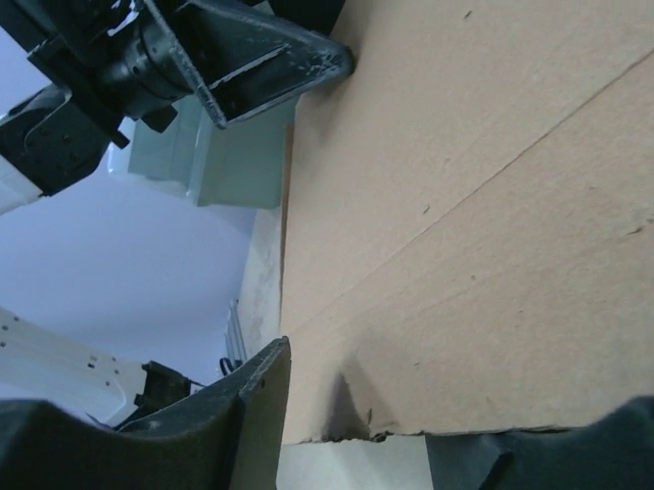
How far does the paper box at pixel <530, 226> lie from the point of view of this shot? 8.6 centimetres
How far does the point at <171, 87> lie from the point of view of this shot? 29.9 centimetres
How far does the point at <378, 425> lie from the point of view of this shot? 12.6 centimetres
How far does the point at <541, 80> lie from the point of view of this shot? 9.1 centimetres
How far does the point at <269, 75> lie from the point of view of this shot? 24.1 centimetres
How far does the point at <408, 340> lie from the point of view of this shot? 12.1 centimetres
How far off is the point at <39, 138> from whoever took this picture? 32.1 centimetres
